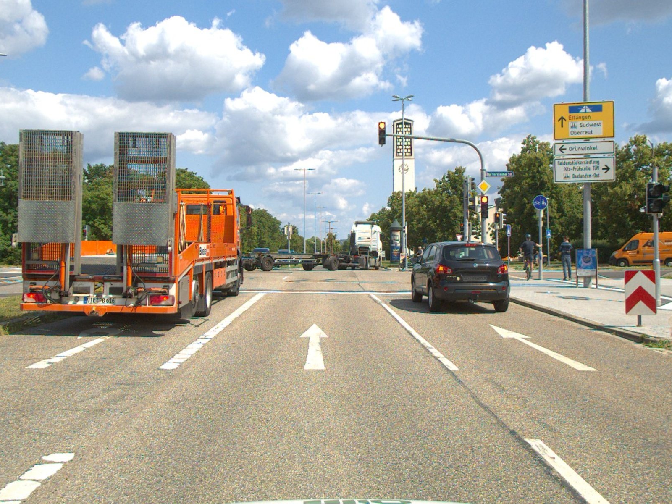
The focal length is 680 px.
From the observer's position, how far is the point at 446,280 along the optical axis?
15.0 metres

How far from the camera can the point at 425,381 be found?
7.67 meters

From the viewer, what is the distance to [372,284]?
2642cm

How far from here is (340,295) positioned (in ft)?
67.4

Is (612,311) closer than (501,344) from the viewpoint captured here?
No

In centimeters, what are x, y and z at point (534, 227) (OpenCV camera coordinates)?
(2194, -258, 7550)

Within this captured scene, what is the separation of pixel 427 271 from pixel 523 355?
581cm

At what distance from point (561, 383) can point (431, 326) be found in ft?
17.5

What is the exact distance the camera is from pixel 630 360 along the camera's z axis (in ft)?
30.3

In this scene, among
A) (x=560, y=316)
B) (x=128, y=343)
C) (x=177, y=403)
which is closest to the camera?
(x=177, y=403)

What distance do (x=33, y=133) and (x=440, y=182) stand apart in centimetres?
6363

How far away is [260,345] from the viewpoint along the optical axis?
10376 millimetres

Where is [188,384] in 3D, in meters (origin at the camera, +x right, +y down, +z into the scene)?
(-1.63, 1.39, 7.46)

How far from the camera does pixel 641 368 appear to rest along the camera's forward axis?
8627 mm

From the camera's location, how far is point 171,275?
1099cm

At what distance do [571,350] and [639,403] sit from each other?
11.1 feet

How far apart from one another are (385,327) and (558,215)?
62.2 m

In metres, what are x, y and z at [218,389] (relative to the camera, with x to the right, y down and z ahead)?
(-1.26, 1.40, 7.22)

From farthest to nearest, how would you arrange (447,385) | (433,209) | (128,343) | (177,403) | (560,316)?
(433,209)
(560,316)
(128,343)
(447,385)
(177,403)

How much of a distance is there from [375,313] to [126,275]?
20.1 ft

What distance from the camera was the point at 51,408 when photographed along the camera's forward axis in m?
6.33

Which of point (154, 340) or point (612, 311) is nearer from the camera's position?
point (154, 340)

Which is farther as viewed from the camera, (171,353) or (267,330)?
(267,330)
